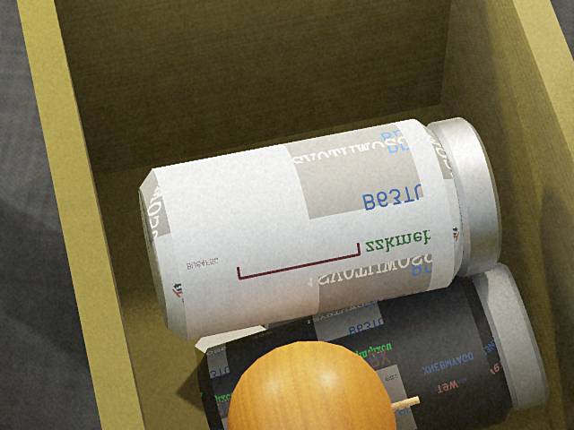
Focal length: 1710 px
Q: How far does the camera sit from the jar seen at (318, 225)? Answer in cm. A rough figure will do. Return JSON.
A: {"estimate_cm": 62}
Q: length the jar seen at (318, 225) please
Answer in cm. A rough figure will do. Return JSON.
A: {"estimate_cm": 13}
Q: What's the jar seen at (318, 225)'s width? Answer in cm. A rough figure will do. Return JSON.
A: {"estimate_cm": 6}
